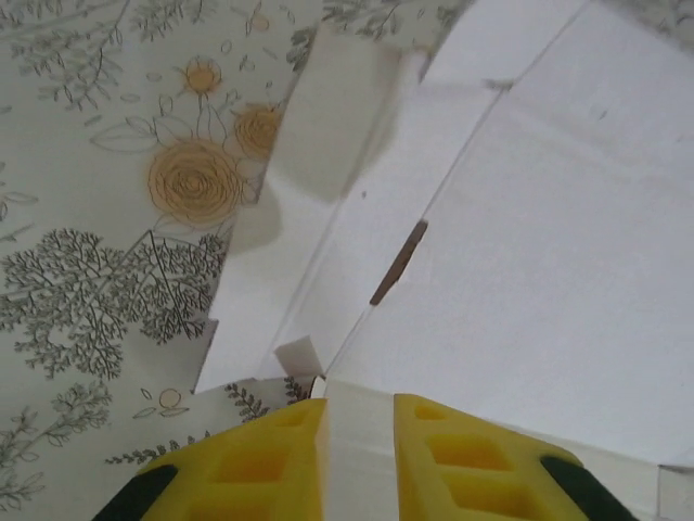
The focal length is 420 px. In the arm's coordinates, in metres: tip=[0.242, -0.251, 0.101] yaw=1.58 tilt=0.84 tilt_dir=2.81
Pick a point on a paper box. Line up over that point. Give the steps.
Paper box: pixel (536, 315)
Where the gripper would land: (284, 411)
Error right in the image ~ 0.084 m
Error up in the image ~ 0.032 m
Image right, in the arm's axes = (cos(yaw), sin(yaw)) = (cos(1.58), sin(1.58)) = (-0.009, 1.000)
Image up, in the arm's axes = (-sin(yaw), cos(yaw)) = (-1.000, -0.009)
Move = error right * image right + error up * image up = 0.084 * (-0.009, 1.000) + 0.032 * (-1.000, -0.009) = (-0.033, 0.084) m
Target = tip + move = (0.242, -0.251) + (-0.033, 0.084) = (0.209, -0.167) m
Distance to move = sqrt((-0.033)**2 + 0.084**2) = 0.090 m
Already lined up (within 0.02 m)? 0.090 >= 0.02, so no
